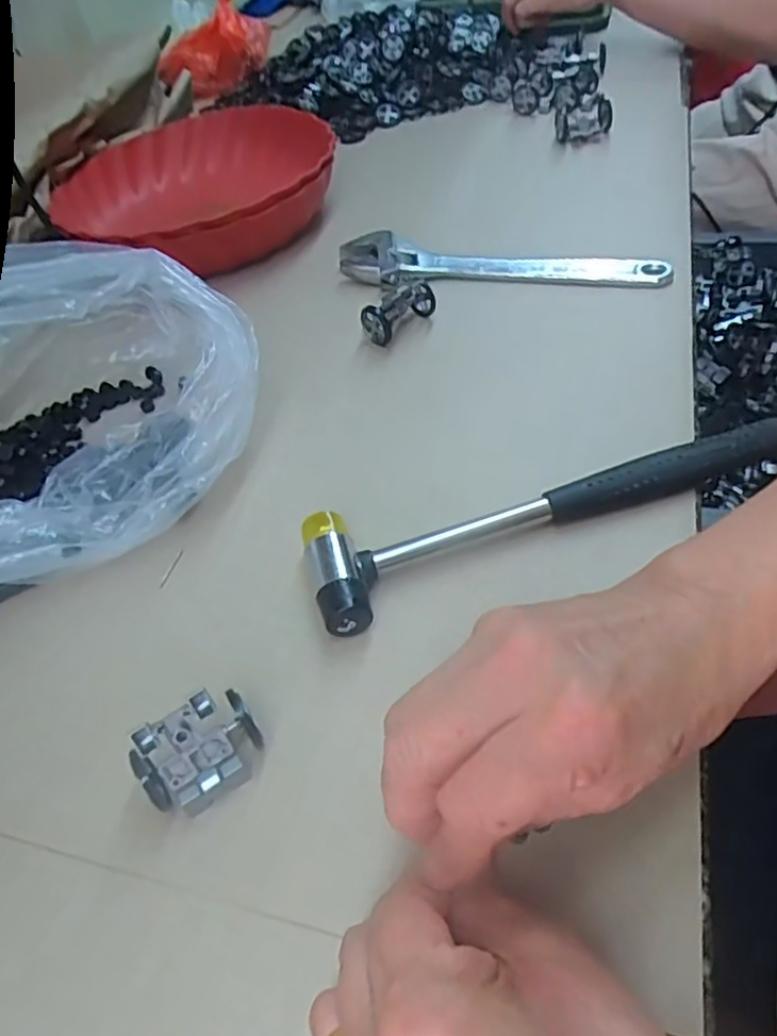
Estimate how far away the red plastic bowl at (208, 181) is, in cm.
60.6
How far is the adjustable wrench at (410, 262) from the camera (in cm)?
50.4
